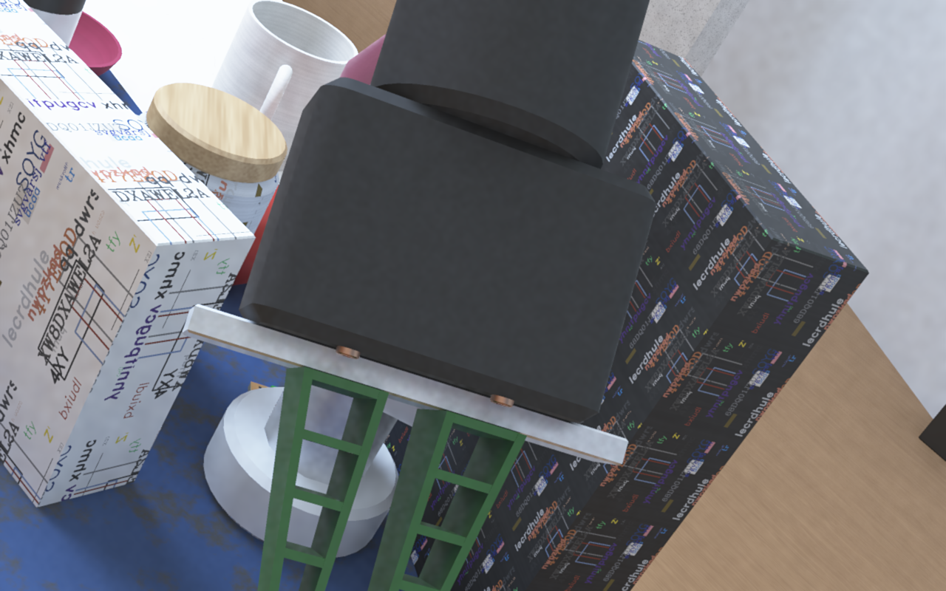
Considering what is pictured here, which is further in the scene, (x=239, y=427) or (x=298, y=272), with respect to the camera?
(x=239, y=427)

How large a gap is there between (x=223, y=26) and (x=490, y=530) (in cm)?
69.4

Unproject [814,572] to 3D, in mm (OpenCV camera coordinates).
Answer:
(661, 537, 2645)

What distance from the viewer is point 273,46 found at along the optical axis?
983 mm

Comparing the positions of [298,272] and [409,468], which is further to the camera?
[409,468]

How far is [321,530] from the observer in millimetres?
291

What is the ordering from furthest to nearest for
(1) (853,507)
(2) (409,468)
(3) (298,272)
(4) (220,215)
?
(1) (853,507) → (4) (220,215) → (2) (409,468) → (3) (298,272)

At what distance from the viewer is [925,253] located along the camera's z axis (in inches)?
150.87

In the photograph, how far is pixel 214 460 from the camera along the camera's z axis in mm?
694

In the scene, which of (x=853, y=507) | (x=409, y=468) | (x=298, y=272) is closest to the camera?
(x=298, y=272)

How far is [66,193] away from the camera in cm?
59.5

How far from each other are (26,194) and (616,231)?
0.40 m

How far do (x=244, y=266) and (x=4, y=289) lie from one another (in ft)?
0.71

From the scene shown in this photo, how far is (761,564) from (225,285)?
2.12m

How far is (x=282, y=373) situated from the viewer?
0.82 meters

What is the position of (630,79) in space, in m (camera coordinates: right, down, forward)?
(0.076, -0.105, 0.662)

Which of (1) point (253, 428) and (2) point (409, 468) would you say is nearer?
(2) point (409, 468)

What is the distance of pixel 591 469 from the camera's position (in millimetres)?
613

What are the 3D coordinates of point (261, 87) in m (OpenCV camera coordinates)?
(-0.155, -0.152, 0.997)

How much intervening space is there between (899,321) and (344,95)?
377.8 cm

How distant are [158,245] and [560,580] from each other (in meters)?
0.24

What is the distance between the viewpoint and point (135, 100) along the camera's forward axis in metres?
1.02

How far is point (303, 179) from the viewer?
0.897 feet
